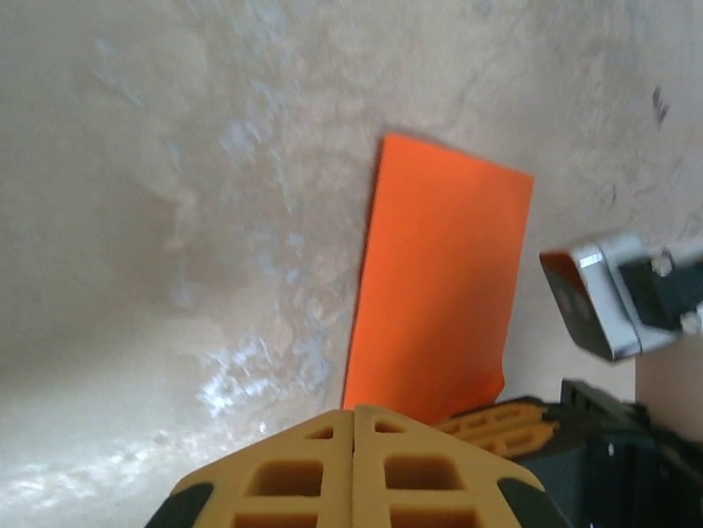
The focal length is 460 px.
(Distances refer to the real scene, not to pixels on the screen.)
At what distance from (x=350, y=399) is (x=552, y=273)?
0.301 feet

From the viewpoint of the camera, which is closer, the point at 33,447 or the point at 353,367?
the point at 33,447

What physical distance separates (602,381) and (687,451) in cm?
18.7

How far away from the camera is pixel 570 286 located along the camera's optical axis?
163mm

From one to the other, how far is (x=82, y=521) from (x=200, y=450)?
0.03m

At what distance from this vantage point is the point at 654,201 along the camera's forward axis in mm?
310

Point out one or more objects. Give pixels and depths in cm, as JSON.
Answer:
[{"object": "paper", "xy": [440, 276], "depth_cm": 17.4}]

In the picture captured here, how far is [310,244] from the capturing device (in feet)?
0.44

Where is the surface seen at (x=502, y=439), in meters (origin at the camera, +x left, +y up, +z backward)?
(-0.051, -0.060, -0.155)

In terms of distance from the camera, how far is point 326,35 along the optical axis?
0.12 metres

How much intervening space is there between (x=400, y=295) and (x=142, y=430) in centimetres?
9.0

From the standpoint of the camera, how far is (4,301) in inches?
3.46

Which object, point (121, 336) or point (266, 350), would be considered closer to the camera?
point (121, 336)

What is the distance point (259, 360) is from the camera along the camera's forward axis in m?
0.13

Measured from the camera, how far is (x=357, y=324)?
0.15 meters

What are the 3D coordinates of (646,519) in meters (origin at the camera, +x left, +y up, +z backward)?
(-0.089, -0.077, -0.137)

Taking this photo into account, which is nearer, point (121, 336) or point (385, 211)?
point (121, 336)

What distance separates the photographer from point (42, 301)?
92 mm
